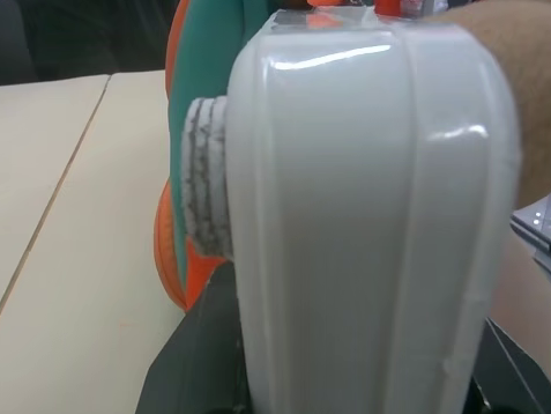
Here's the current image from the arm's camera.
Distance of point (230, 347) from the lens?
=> 6.4 centimeters.
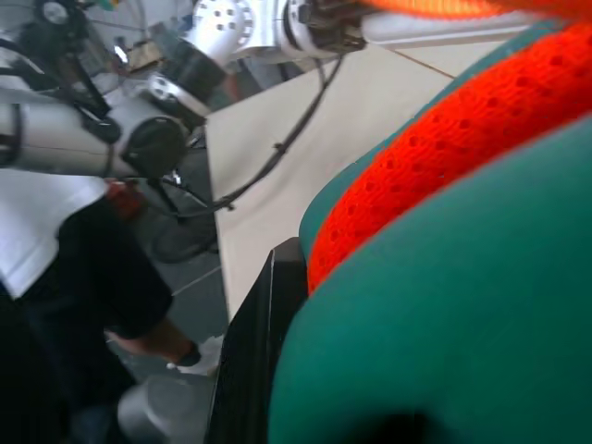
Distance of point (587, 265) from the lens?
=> 4.3 centimeters.
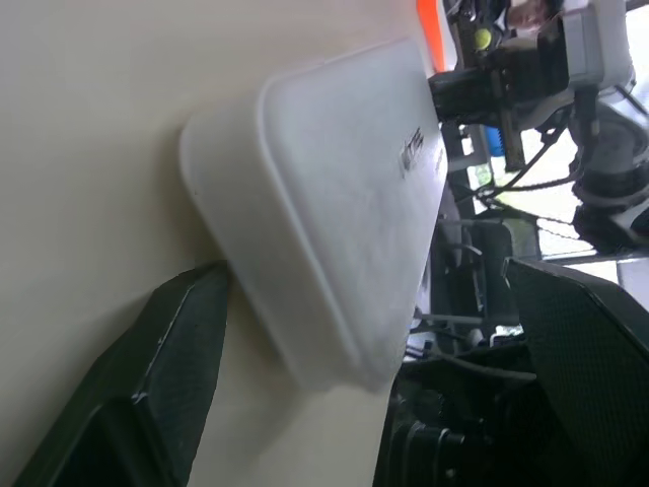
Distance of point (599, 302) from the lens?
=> 6.8 centimeters.
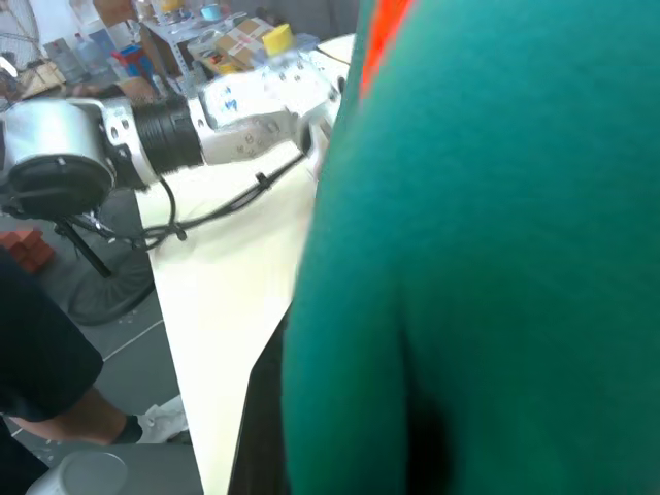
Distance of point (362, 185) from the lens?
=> 5.9 centimeters.
